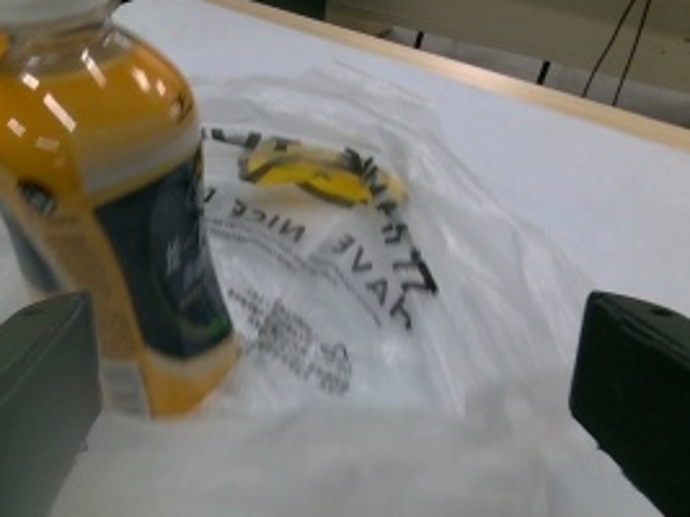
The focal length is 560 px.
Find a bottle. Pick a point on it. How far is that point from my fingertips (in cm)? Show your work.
Where the fingertips would meet: at (327, 314), depth ≈ 11.2 cm
Bottle: at (89, 122), depth ≈ 13.4 cm
Ahead = object depth − fingertip depth = 13.4 − 11.2 = 2.2 cm
Right of the fingertips ≈ -5.5 cm
Down from the fingertips ≈ -4.4 cm
Straight-line distance = √(ahead² + right² + down²) = √(2.2² + (-5.5)² + (-4.4)²) = 7.4 cm
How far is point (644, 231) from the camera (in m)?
0.29
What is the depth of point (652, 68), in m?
1.26
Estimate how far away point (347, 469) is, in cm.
20.8
